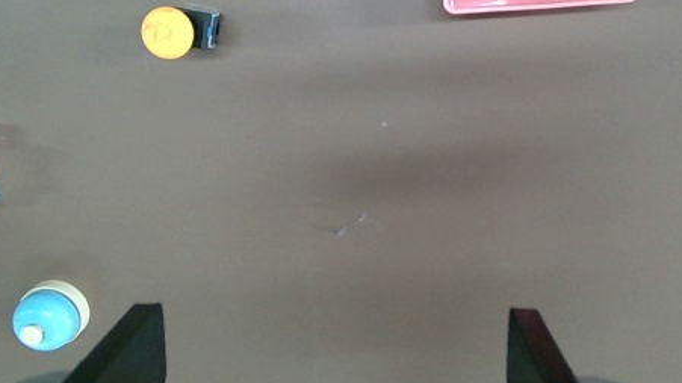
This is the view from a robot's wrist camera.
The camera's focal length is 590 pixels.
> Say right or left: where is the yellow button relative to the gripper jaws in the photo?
Left.
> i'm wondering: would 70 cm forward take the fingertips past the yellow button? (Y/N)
Y.
